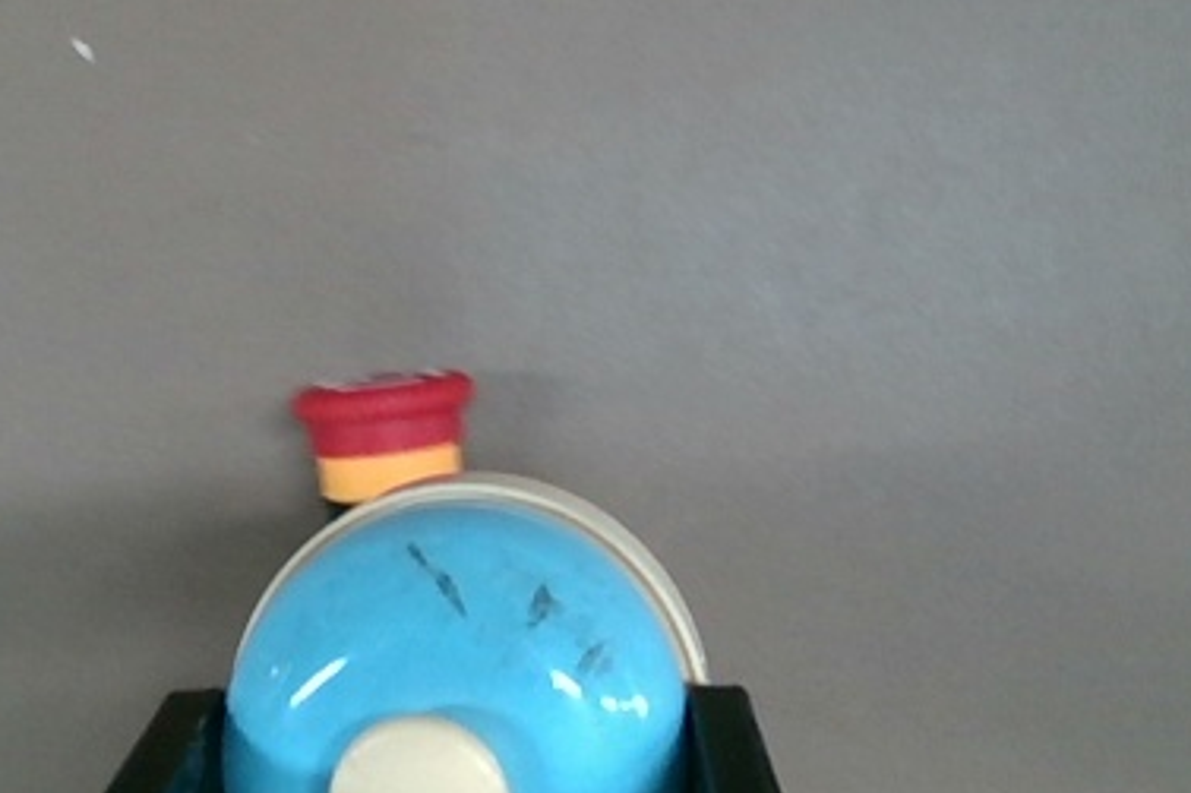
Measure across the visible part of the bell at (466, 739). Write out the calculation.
Physical size ≈ 5.4 cm
Edges: (229, 708), (680, 768)
Size in the image = sqrt((680 - 229)^2 + (768 - 708)^2) = 455 px
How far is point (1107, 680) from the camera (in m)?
0.275
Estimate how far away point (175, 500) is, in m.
0.278
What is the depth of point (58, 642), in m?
0.276
